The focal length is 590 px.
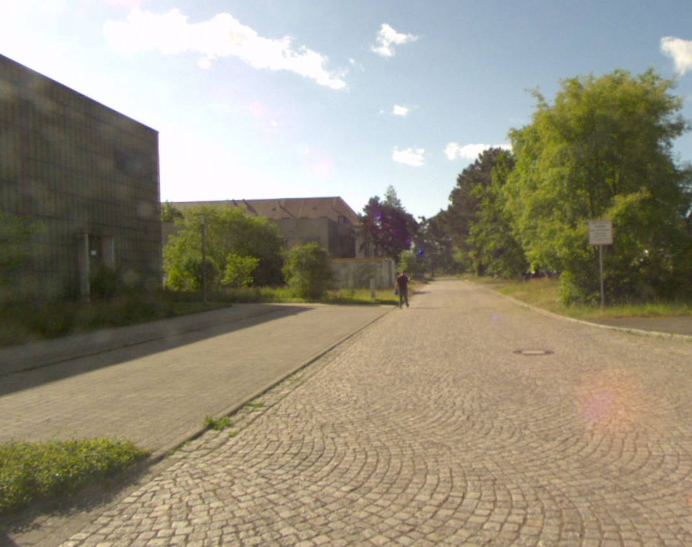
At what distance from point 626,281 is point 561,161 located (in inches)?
246

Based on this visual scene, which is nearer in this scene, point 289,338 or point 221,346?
point 221,346

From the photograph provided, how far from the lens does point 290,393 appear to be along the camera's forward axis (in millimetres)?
8738

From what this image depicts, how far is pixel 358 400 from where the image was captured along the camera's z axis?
786 centimetres

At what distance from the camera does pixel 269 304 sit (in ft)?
101

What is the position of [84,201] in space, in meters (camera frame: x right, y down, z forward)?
(-11.95, -3.39, 30.77)

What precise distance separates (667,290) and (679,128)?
5.60m

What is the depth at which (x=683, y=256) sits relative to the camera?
17.5 m

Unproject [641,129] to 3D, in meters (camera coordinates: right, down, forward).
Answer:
(10.28, -4.95, 18.83)

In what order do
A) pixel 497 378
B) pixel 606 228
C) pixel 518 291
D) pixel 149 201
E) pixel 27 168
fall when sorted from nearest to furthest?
1. pixel 497 378
2. pixel 606 228
3. pixel 27 168
4. pixel 518 291
5. pixel 149 201

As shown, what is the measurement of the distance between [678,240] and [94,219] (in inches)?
1050

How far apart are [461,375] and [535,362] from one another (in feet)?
5.64

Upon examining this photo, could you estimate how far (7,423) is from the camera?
765 centimetres

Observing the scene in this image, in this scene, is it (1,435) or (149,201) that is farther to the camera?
(149,201)

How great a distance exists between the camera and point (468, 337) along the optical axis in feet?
46.4

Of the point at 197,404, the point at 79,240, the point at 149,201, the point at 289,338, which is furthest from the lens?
the point at 149,201

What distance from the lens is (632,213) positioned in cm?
1722

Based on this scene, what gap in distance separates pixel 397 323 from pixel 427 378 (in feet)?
34.2

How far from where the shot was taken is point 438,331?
16223mm

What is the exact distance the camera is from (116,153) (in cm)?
3369

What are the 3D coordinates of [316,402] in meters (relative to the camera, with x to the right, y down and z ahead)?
(-0.29, 1.70, 7.92)

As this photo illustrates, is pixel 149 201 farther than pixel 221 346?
Yes

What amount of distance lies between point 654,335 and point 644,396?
630 cm
